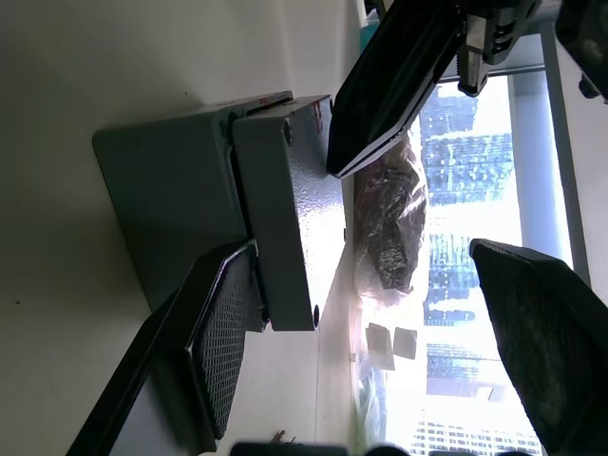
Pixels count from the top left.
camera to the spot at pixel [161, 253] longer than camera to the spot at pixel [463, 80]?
no
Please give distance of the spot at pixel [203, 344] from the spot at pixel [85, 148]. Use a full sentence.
The distance of the spot at pixel [203, 344] from the spot at pixel [85, 148] is about 6.8 centimetres.
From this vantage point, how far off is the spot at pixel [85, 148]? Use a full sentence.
From where the picture was taken, the spot at pixel [85, 148] is about 9.9 centimetres away.
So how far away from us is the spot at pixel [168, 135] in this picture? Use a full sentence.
The spot at pixel [168, 135] appears at a camera distance of 9.7 centimetres.
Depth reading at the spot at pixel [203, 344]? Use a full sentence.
The distance between the lens and the spot at pixel [203, 344] is 6.4 centimetres.
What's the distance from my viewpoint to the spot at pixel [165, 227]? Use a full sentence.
Along the camera's viewing axis, the spot at pixel [165, 227] is 10.8 centimetres out.
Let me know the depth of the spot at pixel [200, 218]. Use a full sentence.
The estimated depth of the spot at pixel [200, 218] from the camera is 10.5 centimetres.
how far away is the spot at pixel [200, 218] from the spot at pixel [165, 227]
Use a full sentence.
Taking depth into account, the spot at pixel [165, 227] and the spot at pixel [200, 218] are 1.2 centimetres apart.
